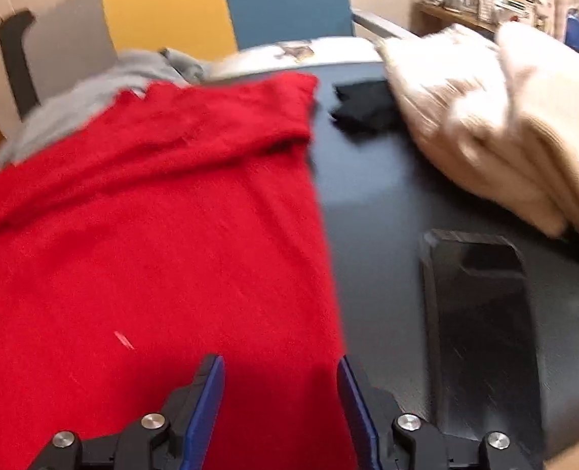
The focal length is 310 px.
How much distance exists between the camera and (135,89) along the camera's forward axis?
690 mm

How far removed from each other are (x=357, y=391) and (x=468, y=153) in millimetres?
191

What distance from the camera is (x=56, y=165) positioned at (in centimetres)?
31.4

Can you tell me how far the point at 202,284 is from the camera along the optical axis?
7.74 inches

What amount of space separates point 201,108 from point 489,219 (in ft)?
1.03

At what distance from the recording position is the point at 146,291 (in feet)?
0.64

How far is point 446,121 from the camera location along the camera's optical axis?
217 millimetres

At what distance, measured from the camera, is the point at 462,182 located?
9.04 inches

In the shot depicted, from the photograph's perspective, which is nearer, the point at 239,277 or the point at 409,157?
the point at 239,277

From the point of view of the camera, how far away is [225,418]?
0.466 ft

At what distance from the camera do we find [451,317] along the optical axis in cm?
16.2

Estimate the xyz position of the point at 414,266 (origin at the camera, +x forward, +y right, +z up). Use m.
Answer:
(0.196, 0.084, -0.019)

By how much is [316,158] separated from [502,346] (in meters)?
0.22

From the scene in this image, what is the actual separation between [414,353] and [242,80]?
439 mm

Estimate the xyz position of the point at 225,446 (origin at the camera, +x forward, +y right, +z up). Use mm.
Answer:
(132, -33, -109)

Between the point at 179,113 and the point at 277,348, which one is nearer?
the point at 277,348

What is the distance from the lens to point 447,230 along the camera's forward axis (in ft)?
0.70

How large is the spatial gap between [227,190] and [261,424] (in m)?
0.18

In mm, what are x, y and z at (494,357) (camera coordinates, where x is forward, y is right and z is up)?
(142, 121, -66)

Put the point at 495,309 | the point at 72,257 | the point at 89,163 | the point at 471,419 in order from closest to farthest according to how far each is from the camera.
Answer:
the point at 471,419 → the point at 495,309 → the point at 72,257 → the point at 89,163

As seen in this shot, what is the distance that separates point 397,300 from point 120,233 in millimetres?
218

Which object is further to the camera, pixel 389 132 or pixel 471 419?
pixel 389 132

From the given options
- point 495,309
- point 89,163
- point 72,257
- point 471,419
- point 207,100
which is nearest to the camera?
point 471,419
